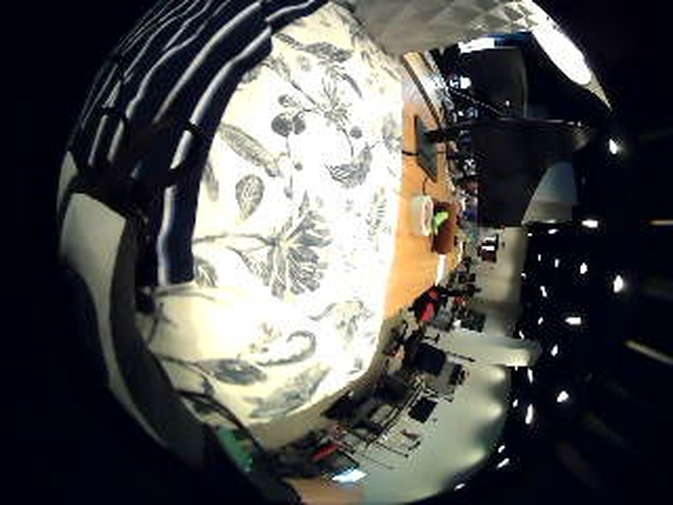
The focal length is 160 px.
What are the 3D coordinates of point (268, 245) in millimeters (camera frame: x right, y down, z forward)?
(-70, 15, 151)

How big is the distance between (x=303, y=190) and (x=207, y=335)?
0.188 meters

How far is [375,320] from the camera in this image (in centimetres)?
29.7

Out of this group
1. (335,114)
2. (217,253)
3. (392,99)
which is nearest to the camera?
(217,253)

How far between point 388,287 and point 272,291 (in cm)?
22.7

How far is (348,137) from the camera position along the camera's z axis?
0.190 metres

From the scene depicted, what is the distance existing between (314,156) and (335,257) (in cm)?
12.5

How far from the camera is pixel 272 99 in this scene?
0.124m

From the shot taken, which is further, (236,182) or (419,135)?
(419,135)

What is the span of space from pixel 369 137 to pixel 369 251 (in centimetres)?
17.0

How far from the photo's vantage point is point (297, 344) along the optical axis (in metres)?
0.190

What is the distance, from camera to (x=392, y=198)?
0.872 feet

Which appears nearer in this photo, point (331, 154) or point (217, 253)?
point (217, 253)

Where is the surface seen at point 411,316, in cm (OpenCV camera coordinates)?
(144.2, 175.6, 288.5)

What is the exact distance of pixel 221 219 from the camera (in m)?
0.121

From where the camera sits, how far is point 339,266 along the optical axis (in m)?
0.215

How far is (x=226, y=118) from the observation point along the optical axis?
0.103 m

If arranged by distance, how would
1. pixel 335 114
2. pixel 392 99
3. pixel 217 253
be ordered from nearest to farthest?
pixel 217 253
pixel 335 114
pixel 392 99

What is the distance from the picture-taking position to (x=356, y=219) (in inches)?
8.71

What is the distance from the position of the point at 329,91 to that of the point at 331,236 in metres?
0.182

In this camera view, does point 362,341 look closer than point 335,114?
No

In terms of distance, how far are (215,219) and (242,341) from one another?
138 millimetres

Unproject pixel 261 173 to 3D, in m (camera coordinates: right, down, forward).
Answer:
(-0.072, -0.052, 0.136)
